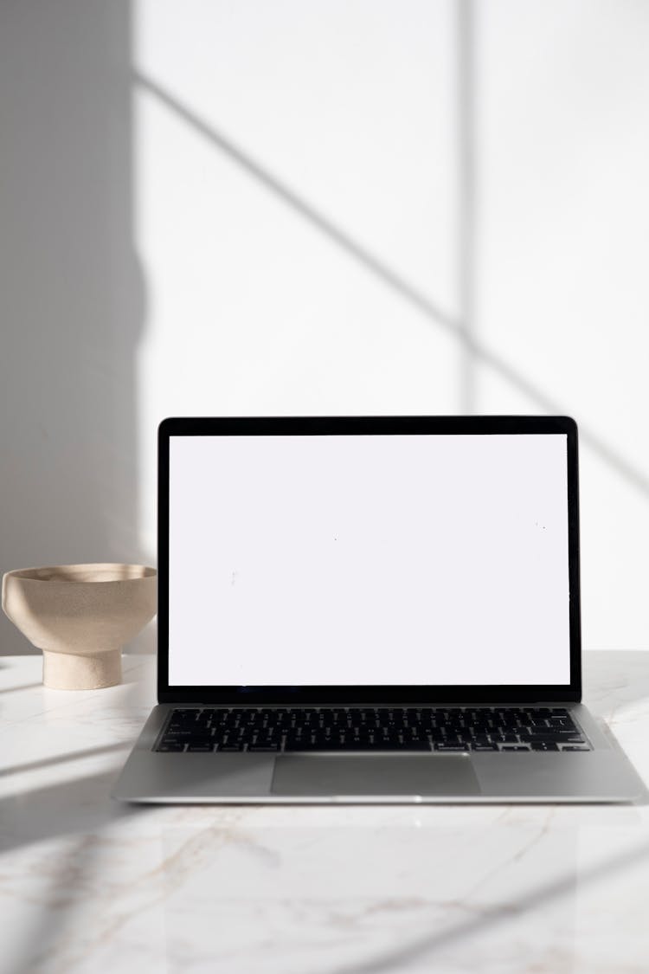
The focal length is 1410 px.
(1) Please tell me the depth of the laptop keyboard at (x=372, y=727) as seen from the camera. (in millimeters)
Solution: ~940 millimeters
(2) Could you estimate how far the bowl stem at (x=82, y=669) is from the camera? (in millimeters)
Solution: ~1088 millimeters
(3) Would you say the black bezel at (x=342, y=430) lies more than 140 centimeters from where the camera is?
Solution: nope
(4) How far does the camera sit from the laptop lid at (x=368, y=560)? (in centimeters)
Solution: ~100.7 centimeters
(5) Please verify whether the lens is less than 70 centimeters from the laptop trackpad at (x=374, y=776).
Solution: nope
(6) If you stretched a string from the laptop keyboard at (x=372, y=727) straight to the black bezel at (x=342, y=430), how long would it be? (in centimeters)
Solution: ~21.7 centimeters
